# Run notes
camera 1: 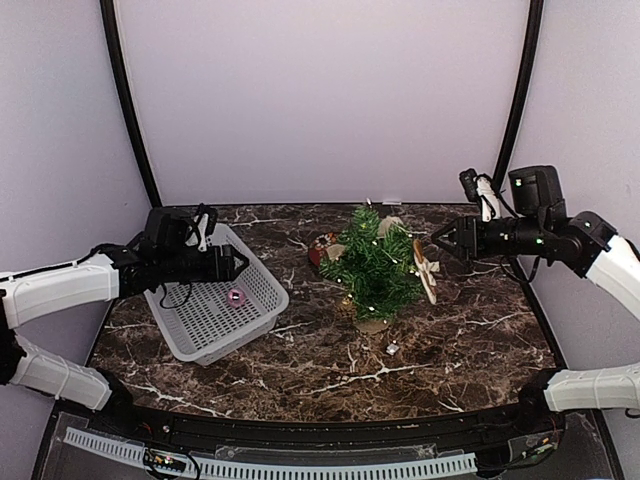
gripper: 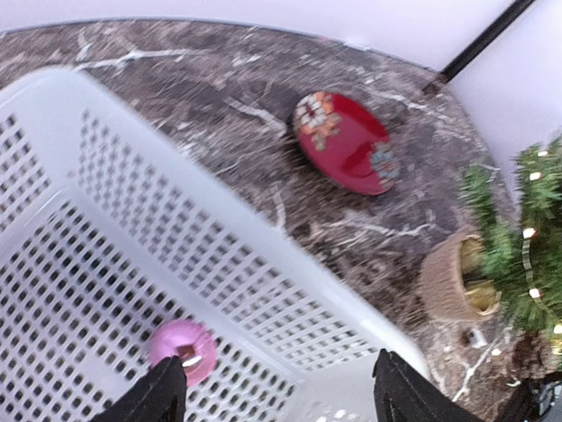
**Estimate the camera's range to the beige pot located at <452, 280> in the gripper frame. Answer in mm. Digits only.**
275

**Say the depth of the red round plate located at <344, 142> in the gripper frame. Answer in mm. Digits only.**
367

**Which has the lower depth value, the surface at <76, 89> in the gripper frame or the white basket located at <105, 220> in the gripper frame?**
surface at <76, 89> in the gripper frame

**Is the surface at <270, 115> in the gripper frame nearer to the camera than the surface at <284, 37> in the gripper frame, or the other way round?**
surface at <270, 115> in the gripper frame

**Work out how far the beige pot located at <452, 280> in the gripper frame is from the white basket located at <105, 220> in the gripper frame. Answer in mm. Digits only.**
336

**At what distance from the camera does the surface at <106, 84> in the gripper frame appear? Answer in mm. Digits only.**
279

